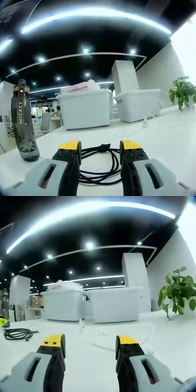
- far object the surface at 157,272 vs the surface at 152,330: the surface at 157,272
- far object the surface at 98,284 vs the surface at 96,258: the surface at 98,284
- far object the surface at 57,251 vs the surface at 139,246: the surface at 57,251
- the surface at 86,270 distance from lens: 4.6 m
